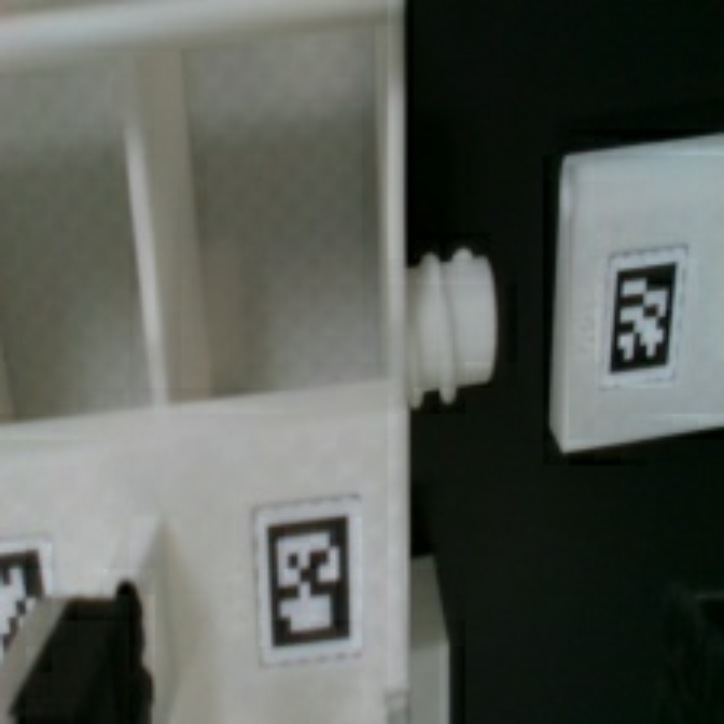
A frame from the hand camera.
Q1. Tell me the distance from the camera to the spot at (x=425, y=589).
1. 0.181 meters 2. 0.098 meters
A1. 1. 0.181 meters

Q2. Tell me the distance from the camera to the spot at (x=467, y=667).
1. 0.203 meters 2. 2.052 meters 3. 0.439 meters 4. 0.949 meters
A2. 1. 0.203 meters

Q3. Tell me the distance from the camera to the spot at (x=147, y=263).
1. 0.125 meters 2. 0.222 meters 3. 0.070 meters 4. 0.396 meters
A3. 1. 0.125 meters

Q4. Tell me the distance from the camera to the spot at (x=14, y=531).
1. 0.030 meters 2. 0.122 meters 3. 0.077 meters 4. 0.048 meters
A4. 2. 0.122 meters

